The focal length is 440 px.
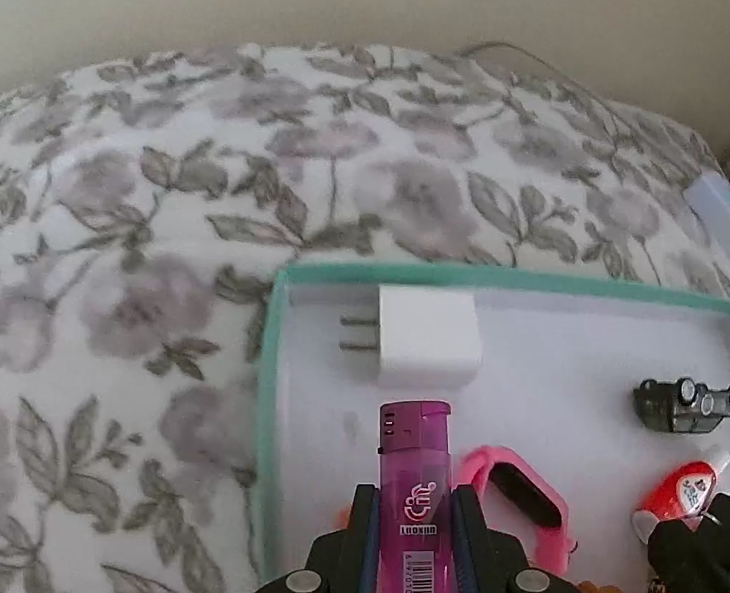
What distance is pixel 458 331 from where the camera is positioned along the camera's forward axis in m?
0.178

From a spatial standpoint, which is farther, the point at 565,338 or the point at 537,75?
the point at 537,75

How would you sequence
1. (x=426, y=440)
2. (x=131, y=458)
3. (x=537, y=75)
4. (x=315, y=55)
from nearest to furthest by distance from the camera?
(x=426, y=440) → (x=131, y=458) → (x=315, y=55) → (x=537, y=75)

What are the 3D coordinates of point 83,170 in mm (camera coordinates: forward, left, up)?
(254, 195, 97)

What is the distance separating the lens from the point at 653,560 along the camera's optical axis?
0.103 meters

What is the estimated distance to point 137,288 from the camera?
0.681ft

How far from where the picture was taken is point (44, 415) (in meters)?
0.172

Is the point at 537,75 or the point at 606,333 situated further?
the point at 537,75

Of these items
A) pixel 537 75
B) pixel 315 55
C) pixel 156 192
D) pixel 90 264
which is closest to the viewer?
pixel 90 264

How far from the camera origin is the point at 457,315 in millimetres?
181

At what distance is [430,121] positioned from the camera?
0.297 meters

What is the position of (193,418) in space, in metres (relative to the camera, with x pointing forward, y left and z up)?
(0.178, 0.076, -0.050)

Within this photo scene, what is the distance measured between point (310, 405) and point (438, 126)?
21.4 centimetres

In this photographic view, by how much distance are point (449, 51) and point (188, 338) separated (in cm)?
35.8

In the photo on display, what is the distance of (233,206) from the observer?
0.242m

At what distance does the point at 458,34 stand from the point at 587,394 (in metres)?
0.351

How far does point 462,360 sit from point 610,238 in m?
0.160

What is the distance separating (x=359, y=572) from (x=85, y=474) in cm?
15.8

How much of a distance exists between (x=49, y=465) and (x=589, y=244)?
12.66 inches

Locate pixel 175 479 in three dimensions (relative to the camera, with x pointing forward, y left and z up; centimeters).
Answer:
(16.3, 8.2, -7.3)

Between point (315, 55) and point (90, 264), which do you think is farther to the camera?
point (315, 55)

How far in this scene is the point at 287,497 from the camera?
0.161 metres

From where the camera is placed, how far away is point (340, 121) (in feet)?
0.941
